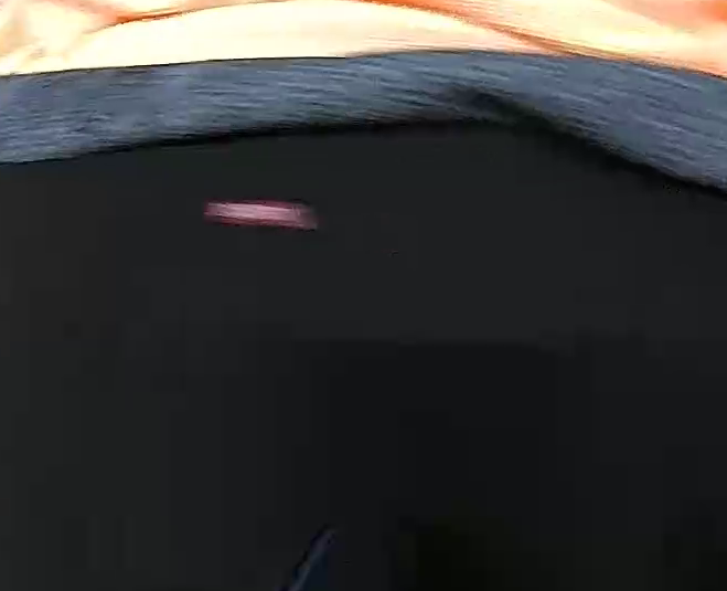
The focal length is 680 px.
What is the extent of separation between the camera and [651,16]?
17.1 cm

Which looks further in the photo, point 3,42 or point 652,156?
point 3,42

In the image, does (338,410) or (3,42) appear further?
(3,42)

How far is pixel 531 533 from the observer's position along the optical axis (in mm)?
146

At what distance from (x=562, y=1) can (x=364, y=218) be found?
0.270 ft

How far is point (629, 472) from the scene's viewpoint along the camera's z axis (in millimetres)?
146

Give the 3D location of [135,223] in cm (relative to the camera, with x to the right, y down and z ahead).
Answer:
(-6.8, -2.1, 19.2)

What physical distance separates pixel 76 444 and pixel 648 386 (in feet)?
0.495

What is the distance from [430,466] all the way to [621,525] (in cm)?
4.7

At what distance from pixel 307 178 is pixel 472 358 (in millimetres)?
67

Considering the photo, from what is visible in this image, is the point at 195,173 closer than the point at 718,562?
No

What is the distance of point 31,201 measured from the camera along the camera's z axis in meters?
0.204

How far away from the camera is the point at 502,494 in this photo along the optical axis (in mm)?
150

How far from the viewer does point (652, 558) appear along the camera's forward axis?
139 mm

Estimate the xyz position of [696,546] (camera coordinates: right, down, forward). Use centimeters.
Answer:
(7.5, 5.9, 13.7)

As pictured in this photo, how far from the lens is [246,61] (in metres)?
0.199

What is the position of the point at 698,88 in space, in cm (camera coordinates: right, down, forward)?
(8.6, -5.7, 16.0)

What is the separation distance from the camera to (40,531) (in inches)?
6.67

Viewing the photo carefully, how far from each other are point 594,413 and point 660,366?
0.066 feet

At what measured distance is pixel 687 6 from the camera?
16.8 cm

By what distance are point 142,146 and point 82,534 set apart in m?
0.113
